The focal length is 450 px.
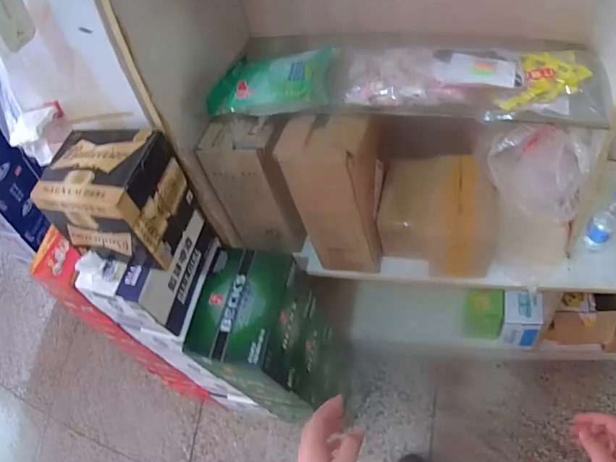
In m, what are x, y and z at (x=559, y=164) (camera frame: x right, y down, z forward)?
(0.482, -0.132, 0.756)

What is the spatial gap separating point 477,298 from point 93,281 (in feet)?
3.359

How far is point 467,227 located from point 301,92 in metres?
0.452

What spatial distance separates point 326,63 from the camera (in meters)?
0.785

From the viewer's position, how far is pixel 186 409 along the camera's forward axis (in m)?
1.528

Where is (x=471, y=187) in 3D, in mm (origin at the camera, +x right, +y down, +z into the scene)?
(343, -93, 888)

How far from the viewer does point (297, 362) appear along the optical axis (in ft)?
3.354

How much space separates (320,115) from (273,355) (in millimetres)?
485

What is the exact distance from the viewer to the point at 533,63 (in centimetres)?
68.3

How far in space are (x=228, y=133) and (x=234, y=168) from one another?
0.238 feet

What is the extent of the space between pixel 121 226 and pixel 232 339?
0.332 meters

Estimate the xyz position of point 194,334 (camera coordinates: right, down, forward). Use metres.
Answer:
(-0.258, 0.221, 0.942)

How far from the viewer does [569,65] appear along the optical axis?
25.54 inches

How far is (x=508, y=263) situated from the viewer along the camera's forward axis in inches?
35.21

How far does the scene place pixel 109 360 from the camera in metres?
1.769

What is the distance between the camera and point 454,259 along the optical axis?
94.5cm

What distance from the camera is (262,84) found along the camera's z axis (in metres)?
0.788
